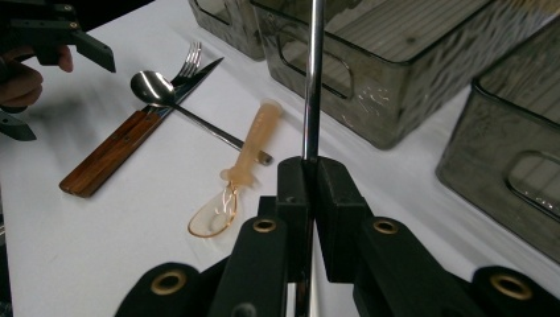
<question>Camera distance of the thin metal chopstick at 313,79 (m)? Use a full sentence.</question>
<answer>The thin metal chopstick at 313,79 has a depth from the camera of 0.097 meters.</answer>
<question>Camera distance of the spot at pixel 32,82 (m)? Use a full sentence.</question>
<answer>The spot at pixel 32,82 has a depth from the camera of 0.286 meters.</answer>
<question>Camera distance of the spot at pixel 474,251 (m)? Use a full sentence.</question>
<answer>The spot at pixel 474,251 has a depth from the camera of 0.157 meters.</answer>
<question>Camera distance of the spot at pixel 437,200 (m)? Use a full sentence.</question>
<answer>The spot at pixel 437,200 has a depth from the camera of 0.179 meters.</answer>
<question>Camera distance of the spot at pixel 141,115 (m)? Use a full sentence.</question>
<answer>The spot at pixel 141,115 has a depth from the camera of 0.281 meters.</answer>
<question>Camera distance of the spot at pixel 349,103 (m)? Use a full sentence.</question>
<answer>The spot at pixel 349,103 has a depth from the camera of 0.209 meters.</answer>
